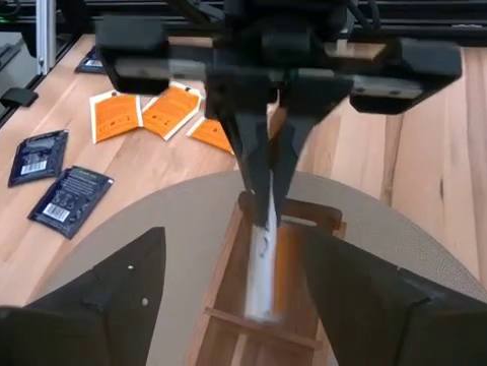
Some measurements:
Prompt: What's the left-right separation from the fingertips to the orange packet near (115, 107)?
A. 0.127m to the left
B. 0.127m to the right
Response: A. 0.127m to the left

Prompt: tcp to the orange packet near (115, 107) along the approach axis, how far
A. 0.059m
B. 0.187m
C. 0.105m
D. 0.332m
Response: D. 0.332m

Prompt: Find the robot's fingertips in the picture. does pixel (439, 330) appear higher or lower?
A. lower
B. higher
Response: A. lower

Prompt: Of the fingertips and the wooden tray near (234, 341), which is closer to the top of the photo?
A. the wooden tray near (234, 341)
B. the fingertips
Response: B. the fingertips

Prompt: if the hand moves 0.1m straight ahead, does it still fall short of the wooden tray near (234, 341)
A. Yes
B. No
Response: B. No

